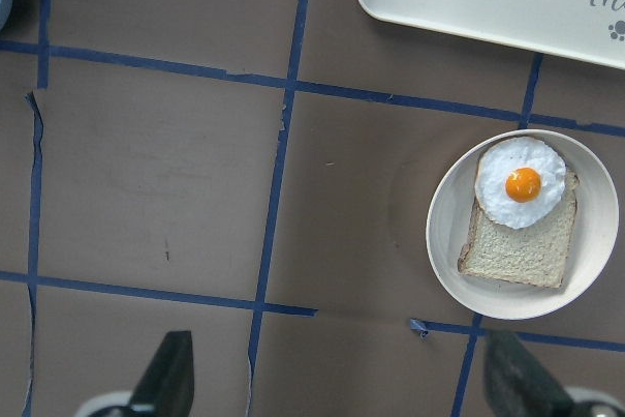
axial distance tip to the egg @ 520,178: 308 mm
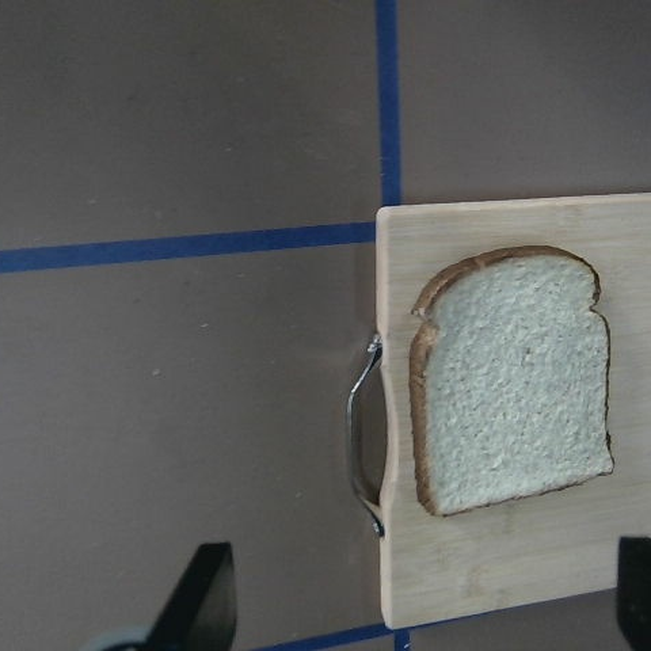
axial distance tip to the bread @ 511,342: 157 mm
